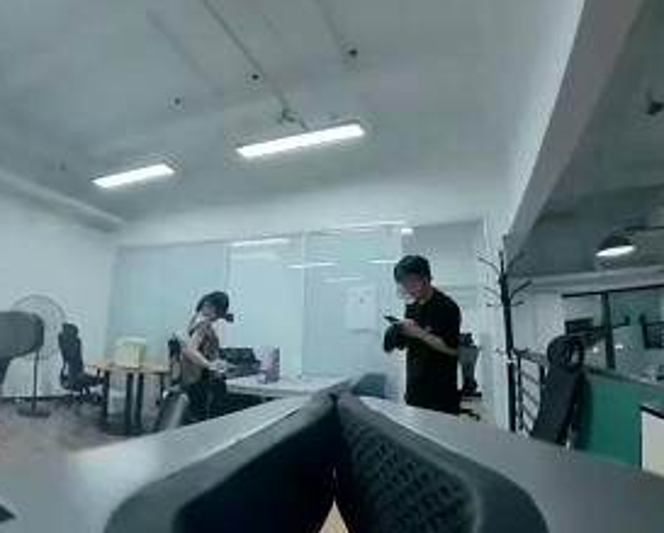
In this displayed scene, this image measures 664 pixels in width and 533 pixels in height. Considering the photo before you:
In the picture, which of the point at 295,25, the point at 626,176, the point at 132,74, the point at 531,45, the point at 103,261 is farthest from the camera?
the point at 103,261

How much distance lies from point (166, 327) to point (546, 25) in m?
5.08

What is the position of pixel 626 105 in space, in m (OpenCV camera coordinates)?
(3.016, -1.562, 2.903)

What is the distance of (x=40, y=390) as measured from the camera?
4309 mm

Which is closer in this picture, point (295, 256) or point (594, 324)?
point (295, 256)

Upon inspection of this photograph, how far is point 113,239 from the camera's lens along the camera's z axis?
17.819ft

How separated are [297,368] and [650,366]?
6331 millimetres

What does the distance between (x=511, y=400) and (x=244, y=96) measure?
3904 millimetres

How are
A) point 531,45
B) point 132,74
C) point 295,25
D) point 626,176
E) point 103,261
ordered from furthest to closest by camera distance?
point 103,261, point 626,176, point 132,74, point 295,25, point 531,45

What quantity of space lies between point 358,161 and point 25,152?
471.4 cm

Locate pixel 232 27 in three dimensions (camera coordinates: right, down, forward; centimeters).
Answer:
(-92.4, -214.2, 286.0)

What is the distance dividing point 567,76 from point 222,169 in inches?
179.21

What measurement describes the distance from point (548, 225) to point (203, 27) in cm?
566.8

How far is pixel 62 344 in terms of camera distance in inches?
165.87

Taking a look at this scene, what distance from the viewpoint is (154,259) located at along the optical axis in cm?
507.0

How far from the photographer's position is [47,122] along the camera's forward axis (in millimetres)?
4125

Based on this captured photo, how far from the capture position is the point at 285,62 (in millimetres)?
3297

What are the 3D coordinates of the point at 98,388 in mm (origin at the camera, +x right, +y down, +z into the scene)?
(-3306, 1798, 4711)

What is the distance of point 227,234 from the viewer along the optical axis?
4.68 m

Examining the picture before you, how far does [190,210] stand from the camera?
4.99 metres

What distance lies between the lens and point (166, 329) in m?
4.74

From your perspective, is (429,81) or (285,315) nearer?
(429,81)

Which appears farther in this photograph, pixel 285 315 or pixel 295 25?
pixel 285 315
